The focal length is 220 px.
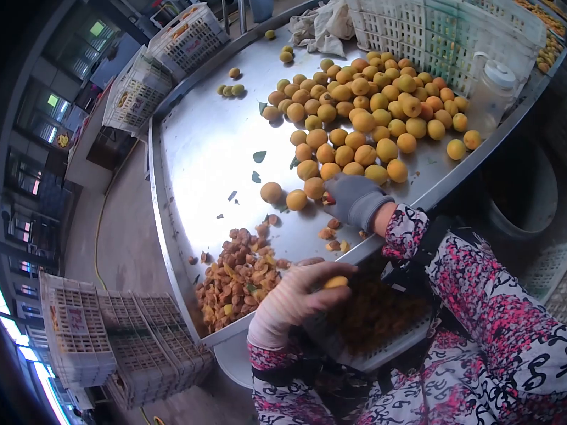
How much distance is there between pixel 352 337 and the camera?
538 mm

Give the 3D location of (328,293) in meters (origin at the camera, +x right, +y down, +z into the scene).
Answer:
(0.053, 0.100, 0.252)

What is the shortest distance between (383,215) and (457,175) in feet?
0.587

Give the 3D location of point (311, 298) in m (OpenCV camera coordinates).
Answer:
(0.032, 0.106, 0.249)

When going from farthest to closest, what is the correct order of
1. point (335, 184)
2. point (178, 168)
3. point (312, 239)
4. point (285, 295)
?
point (178, 168) → point (312, 239) → point (335, 184) → point (285, 295)

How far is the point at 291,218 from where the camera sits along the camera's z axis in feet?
1.503

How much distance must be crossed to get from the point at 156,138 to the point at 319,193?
2.510 feet

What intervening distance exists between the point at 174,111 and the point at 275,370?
1010 mm

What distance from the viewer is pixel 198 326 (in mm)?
458

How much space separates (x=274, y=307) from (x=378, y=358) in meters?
0.372

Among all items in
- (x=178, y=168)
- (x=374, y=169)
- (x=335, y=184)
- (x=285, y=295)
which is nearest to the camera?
(x=285, y=295)

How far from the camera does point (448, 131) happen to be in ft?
1.182

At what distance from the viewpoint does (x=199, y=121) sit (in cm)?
70.4

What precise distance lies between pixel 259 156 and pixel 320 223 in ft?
0.766

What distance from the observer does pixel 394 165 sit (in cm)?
35.9

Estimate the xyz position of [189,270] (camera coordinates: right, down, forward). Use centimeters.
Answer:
(-25.7, 15.5, 53.5)

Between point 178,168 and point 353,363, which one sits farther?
point 178,168

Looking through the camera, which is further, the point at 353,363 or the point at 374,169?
the point at 353,363

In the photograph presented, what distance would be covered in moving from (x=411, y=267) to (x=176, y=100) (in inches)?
42.70

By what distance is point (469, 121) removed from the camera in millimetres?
306

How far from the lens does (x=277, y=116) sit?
53.3 cm

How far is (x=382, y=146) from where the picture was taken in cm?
37.5

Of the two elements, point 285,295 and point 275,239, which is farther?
point 275,239
